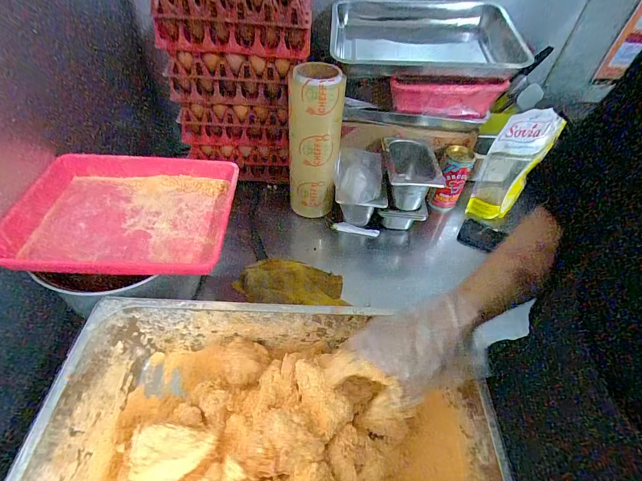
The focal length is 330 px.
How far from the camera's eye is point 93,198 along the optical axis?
57.1 cm

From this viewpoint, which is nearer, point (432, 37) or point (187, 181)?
point (187, 181)

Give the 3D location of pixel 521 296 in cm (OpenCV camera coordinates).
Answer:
(23.6, 6.6, 38.7)

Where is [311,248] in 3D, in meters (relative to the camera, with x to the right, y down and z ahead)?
(-0.023, 0.019, 0.798)

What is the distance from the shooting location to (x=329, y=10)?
895 mm

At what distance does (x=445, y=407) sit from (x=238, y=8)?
2.448ft

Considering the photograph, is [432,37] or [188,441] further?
[432,37]

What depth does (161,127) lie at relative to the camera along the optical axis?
747 mm

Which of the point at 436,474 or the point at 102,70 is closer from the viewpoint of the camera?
the point at 436,474

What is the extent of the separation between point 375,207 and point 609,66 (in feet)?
2.49

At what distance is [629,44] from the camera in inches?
32.60

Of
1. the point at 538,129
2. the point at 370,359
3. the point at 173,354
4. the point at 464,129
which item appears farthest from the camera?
the point at 464,129

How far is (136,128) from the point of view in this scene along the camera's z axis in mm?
746

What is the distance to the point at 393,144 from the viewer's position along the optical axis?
0.75 metres

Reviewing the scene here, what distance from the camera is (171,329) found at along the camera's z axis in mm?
506

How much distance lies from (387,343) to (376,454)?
0.15m

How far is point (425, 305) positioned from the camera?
39.4 centimetres

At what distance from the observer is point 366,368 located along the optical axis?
1.256 feet

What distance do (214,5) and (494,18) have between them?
0.62 metres

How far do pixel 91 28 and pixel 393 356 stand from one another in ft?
2.50

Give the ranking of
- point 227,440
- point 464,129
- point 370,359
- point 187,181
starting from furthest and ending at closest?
point 464,129 → point 187,181 → point 227,440 → point 370,359

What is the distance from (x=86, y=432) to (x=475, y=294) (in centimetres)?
51.9

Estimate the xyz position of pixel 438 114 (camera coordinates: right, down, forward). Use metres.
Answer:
(0.257, -0.277, 0.723)
